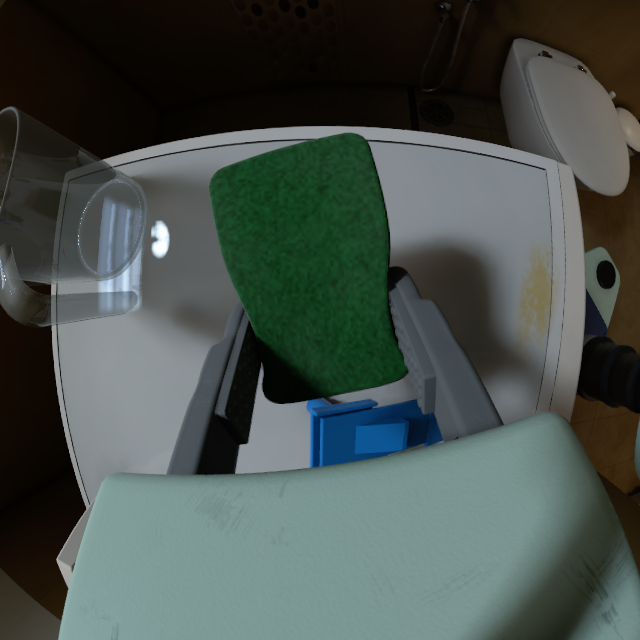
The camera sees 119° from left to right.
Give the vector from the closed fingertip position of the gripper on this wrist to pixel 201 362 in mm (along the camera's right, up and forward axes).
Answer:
(-95, -48, 98)

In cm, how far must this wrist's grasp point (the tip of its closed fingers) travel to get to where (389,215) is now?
10.9

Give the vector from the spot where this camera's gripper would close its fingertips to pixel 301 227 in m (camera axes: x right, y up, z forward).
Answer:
(-0.007, 0.019, -0.029)

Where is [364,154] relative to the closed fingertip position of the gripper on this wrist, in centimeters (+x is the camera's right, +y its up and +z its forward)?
(1.6, 4.7, -3.4)

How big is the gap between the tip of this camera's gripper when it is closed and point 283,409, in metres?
0.13

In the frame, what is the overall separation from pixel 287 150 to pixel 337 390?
9.2cm

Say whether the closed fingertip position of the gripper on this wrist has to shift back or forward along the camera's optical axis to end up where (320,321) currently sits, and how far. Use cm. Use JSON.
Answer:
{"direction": "back", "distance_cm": 2.7}

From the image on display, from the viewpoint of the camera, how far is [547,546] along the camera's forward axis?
0.02 m

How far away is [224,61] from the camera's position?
2.660 feet

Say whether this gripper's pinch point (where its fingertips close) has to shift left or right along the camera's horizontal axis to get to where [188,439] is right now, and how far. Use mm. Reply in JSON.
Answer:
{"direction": "left", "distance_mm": 33}

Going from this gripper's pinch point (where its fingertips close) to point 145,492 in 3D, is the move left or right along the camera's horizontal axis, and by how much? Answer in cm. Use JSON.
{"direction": "left", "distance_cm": 3.0}

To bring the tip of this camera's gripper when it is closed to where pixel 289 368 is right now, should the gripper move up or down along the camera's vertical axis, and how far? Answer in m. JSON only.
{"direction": "down", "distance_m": 0.031}

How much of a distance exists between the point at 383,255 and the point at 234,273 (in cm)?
5.3

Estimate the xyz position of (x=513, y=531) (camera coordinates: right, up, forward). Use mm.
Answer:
(23, -25, 25)

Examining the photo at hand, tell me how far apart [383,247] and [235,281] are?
5.4 centimetres

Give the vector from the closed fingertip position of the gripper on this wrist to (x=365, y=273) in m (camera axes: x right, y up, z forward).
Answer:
(0.015, 0.002, -0.031)

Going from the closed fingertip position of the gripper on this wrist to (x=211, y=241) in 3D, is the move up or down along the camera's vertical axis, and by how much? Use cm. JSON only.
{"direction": "up", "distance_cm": 4.7}

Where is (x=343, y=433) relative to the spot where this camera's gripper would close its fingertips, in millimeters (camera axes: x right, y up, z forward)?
(13, -76, 25)

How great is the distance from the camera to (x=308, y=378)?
0.359ft

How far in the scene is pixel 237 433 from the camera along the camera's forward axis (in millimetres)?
81
